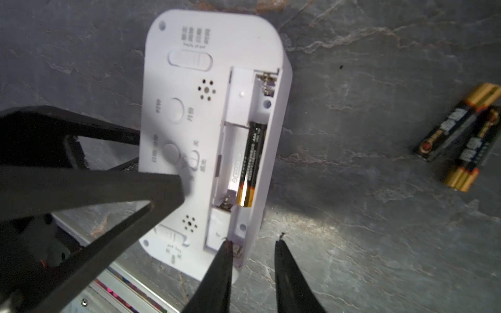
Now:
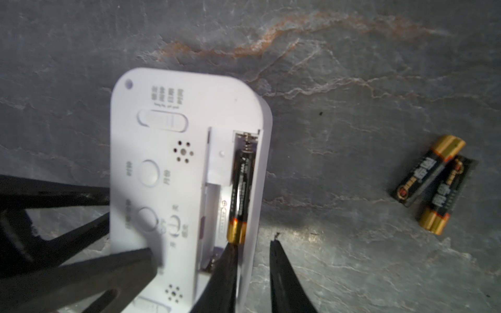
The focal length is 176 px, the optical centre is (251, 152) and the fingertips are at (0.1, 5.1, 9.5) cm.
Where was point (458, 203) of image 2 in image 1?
[490, 159]
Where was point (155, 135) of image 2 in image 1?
[182, 74]
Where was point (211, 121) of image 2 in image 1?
[233, 61]
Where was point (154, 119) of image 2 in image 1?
[182, 59]
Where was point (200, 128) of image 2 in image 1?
[223, 67]
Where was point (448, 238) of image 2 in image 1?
[476, 200]
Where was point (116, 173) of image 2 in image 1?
[147, 109]
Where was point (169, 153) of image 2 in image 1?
[194, 91]
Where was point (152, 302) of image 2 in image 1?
[170, 230]
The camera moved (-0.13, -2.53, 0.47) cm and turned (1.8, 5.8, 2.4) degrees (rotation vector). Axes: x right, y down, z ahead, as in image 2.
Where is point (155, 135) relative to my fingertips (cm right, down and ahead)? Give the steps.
Match in image 1: (182, 74)
Lens distortion: small, but non-square pixels can throw off triangulation
Depth by eye: about 8.1 cm
Right of the camera = (x - centre x) * depth / focal length = (155 - 251) * 8.1 / 176 = -4.4 cm
Down from the camera = (y - centre y) * depth / focal length = (135 - 152) * 8.1 / 176 = -0.8 cm
From the fingertips = (right, down, depth) - fingertips = (-4.4, -0.8, 8.1) - (0.1, 5.1, 9.5) = (-4.5, -5.9, -1.4) cm
Between the fingers? no
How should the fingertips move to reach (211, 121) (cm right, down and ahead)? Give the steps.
Match in image 1: (233, 61)
Lens distortion: small
With the camera's turn undone = (233, 61) rotated by (-1.8, -5.8, -2.4) degrees = (211, 68)
Disparity in y = 68 - 121 = -53 px
Pixels from centre = 68 - 152 = -84 px
Depth = (focal length * move down - pixels from centre * move ahead) / disparity = (176 * (-2.53) - (-84) * 0.47) / (-53) = (-445.28 - (-39.48)) / (-53) = -405.8 / (-53) = 7.7 cm
Right of the camera: about -1.8 cm
Down from the camera: about -1.2 cm
From the fingertips = (right, down, depth) - fingertips = (-1.8, -1.2, 7.7) - (0.1, 5.1, 9.5) = (-1.9, -6.3, -1.8) cm
Between the fingers? no
